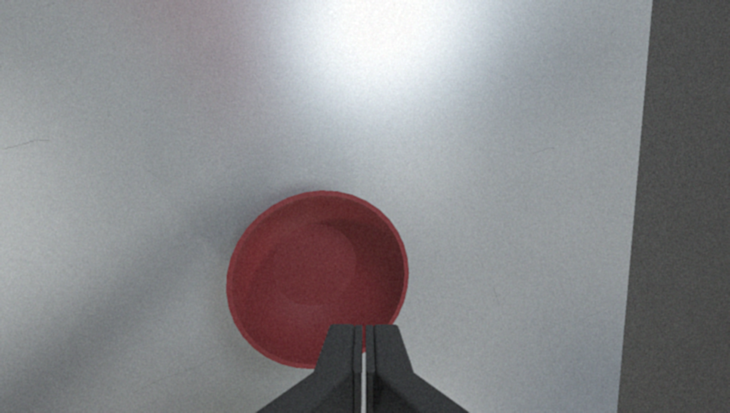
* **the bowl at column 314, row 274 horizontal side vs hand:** left
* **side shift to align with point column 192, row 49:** 0.102 m to the left
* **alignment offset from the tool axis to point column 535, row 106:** 0.135 m to the right, 0.087 m up
